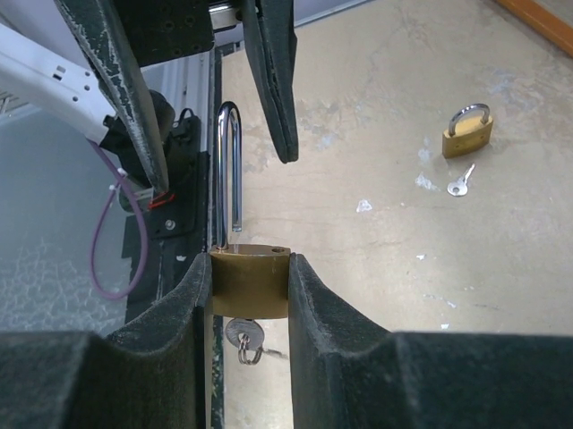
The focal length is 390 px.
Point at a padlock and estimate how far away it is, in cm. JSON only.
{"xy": [467, 133], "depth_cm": 39.5}
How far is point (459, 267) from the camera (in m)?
0.380
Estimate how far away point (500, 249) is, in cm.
37.3
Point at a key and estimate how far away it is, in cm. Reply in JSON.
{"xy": [457, 187], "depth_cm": 41.5}
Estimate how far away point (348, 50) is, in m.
0.556
